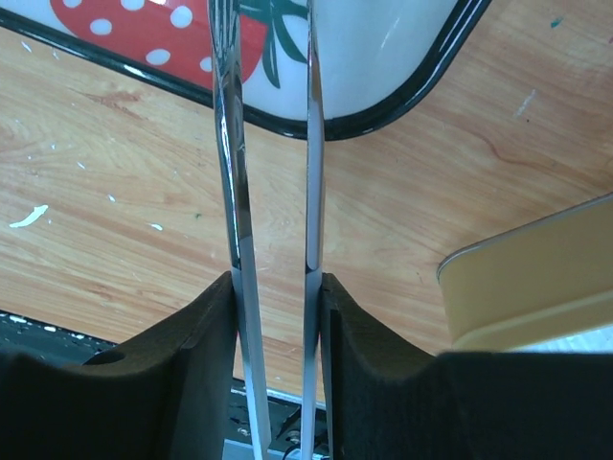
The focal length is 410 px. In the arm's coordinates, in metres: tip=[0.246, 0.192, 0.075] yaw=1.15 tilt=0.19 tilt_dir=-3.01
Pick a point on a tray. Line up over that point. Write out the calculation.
Tray: at (373, 120)
Going straight down, the gripper lands at: (296, 191)
Gap right in the picture ≈ 0.030 m
Gap up in the picture ≈ 0.046 m
Picture right, in the arm's axes = (cos(yaw), sin(yaw)) = (cos(1.15), sin(1.15)) = (0.408, 0.913)
Picture up, in the arm's axes = (-sin(yaw), cos(yaw)) = (-0.913, 0.408)
Move = gap right * picture right + gap up * picture up = 0.030 * (0.408, 0.913) + 0.046 * (-0.913, 0.408) = (-0.030, 0.046) m
New position = tip + move = (0.246, 0.192) + (-0.030, 0.046) = (0.216, 0.238) m
Distance to move = sqrt((-0.030)^2 + 0.046^2) = 0.055 m
Already lined up (within 0.02 m)? 0.055 >= 0.02, so no
